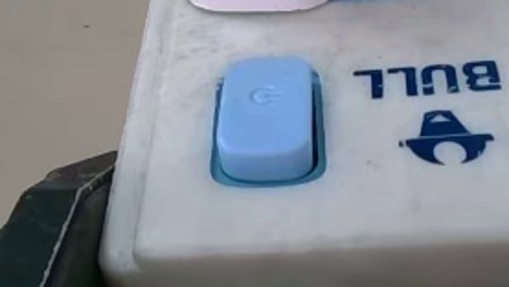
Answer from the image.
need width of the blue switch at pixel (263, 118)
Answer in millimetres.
11
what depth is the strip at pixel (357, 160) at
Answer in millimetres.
79
